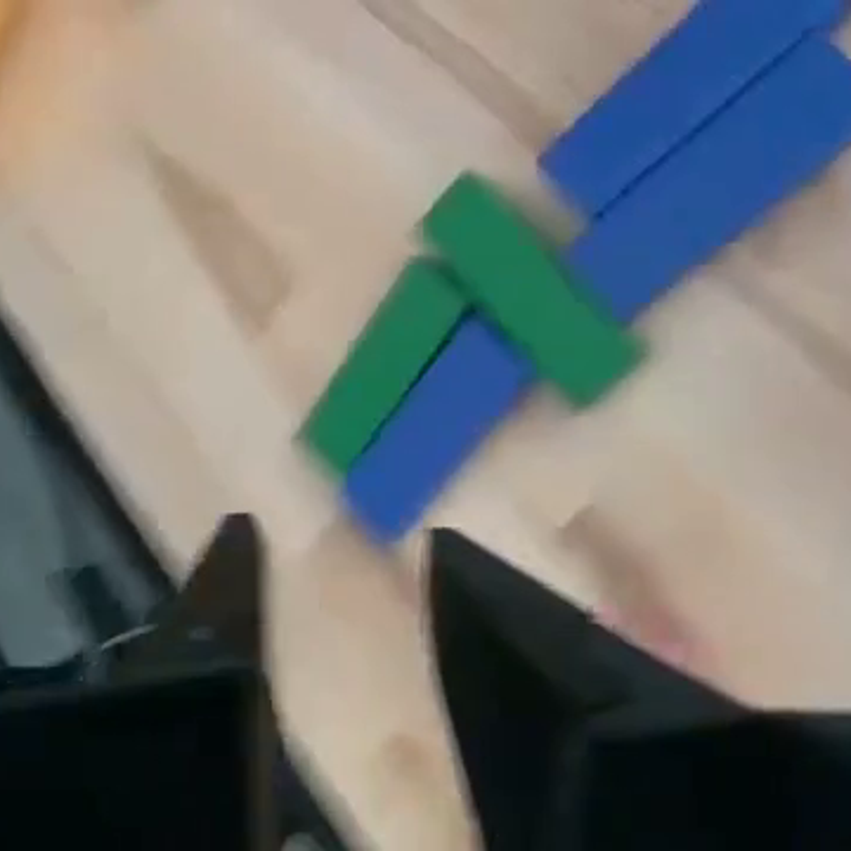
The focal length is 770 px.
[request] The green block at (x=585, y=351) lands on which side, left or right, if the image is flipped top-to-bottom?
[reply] Right.
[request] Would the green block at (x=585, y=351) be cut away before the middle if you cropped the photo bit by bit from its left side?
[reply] No.
